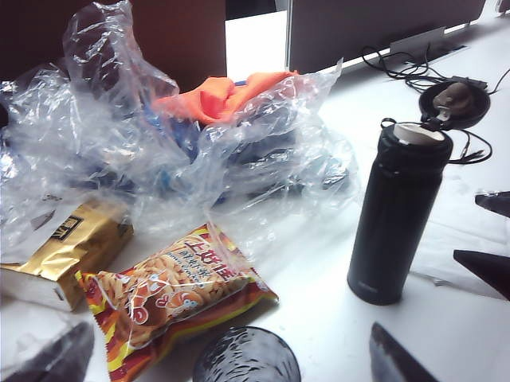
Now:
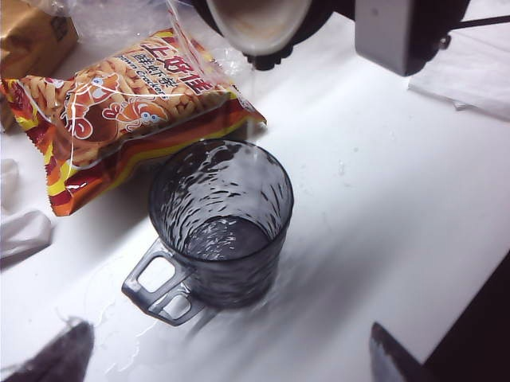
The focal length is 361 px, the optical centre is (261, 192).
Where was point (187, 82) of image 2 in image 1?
[218, 271]
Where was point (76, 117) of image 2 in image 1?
[137, 306]
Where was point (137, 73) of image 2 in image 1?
[182, 267]
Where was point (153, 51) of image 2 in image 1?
[193, 247]
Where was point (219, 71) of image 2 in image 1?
[241, 259]
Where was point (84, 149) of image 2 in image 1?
[140, 332]
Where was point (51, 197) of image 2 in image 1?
[110, 373]
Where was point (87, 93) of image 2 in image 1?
[145, 287]
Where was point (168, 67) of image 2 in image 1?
[204, 259]
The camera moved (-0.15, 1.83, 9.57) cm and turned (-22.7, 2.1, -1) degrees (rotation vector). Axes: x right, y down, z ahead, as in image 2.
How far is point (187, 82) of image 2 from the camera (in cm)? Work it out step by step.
Same point in image 1: (218, 271)
Lens distortion: small
With the camera's turn undone = (218, 271) rotated by (22.7, -2.1, 1) degrees = (205, 125)
Parallax in y = 125 − 82 = 43 px
Pixels from centre = 125 − 192 = -67 px
Depth = (focal length × move down − pixels from centre × move ahead) ÷ parallax = (361 × 1.83 − (-67) × 9.57) ÷ 43 = (660.63 − (-641.19)) ÷ 43 = 1301.82 ÷ 43 = 30.3 cm
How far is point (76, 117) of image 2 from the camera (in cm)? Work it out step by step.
Same point in image 1: (137, 306)
Lens distortion: small
With the camera's turn undone = (137, 306) rotated by (22.7, -2.1, 1) degrees = (127, 158)
Parallax in x = 127 − 76 = 51 px
Pixels from centre = 127 − 261 = -134 px
Depth = (focal length × move right − pixels from centre × move ahead) ÷ parallax = (361 × (-0.15) − (-134) × 9.57) ÷ 51 = (-54.15 − (-1282.38)) ÷ 51 = 1228.23 ÷ 51 = 24.1 cm
